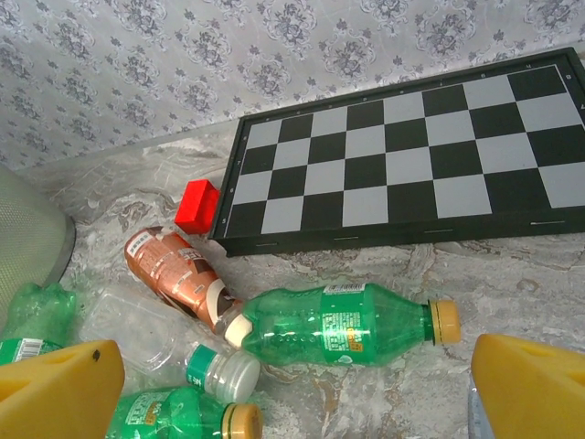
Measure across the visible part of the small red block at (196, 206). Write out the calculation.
Real size ≈ 6.7 cm
Edge pixels: (189, 233), (205, 180)
Size in pixels = √((205 − 189)² + (233 − 180)²) = 55 px
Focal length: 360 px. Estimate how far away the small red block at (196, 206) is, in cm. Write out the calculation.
Distance from the camera = focal length × real size / size in pixels = 360 × 6.7 / 55 = 43.9 cm
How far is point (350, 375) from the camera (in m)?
0.28
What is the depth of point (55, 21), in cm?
45.3
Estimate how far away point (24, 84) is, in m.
0.54
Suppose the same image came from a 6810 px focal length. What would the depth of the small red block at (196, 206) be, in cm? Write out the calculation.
Distance from the camera = focal length × real size / size in pixels = 6810 × 6.7 / 55 = 829.6 cm
